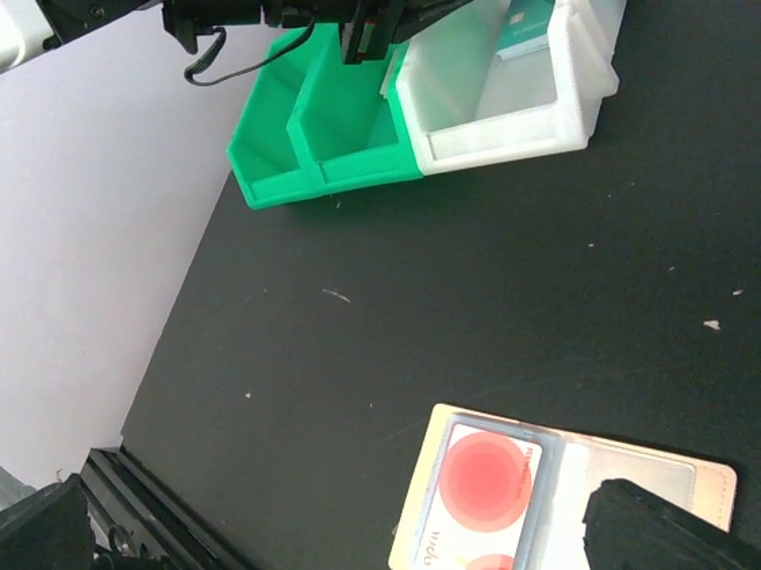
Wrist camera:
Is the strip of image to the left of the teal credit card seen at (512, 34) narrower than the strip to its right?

no

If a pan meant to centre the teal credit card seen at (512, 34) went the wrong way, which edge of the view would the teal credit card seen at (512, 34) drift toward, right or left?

right

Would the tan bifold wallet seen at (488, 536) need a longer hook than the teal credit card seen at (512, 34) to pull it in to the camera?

no

